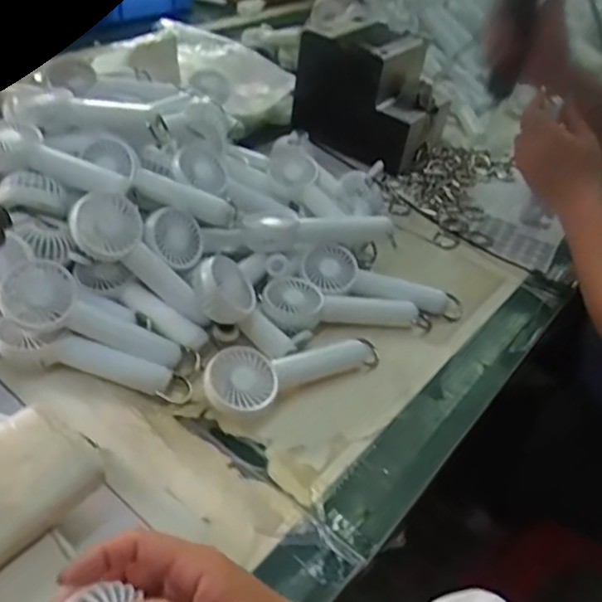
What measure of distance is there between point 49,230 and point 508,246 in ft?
1.636

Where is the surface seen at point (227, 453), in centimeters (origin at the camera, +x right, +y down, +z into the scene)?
(-5.6, 11.6, 46.3)

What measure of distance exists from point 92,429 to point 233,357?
0.391 ft

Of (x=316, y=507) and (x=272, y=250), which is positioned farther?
(x=272, y=250)

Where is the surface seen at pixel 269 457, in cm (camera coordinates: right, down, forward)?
(-2.4, 11.9, 46.5)

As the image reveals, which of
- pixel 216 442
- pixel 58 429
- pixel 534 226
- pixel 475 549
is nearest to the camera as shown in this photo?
pixel 58 429

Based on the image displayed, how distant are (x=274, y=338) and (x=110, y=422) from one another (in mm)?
154

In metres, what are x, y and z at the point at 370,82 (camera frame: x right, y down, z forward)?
(0.087, -0.273, 0.761)

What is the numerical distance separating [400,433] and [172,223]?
27.4cm

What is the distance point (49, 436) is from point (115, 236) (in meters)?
0.193

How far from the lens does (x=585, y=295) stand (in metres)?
0.619

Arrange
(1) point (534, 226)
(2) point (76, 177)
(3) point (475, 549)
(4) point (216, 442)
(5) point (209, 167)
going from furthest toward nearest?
(3) point (475, 549), (1) point (534, 226), (5) point (209, 167), (2) point (76, 177), (4) point (216, 442)

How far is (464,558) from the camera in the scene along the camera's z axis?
3.599 ft

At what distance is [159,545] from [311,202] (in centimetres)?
41.8

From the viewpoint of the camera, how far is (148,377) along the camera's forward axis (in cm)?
49.8

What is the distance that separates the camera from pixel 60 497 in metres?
0.372

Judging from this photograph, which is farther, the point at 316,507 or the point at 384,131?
the point at 384,131

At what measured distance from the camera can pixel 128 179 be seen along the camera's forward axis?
56.2 centimetres

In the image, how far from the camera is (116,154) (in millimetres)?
576

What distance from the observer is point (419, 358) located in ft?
1.836

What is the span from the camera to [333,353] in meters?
0.541

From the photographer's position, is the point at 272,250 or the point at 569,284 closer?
the point at 272,250

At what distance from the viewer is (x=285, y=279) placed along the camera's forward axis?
584 mm
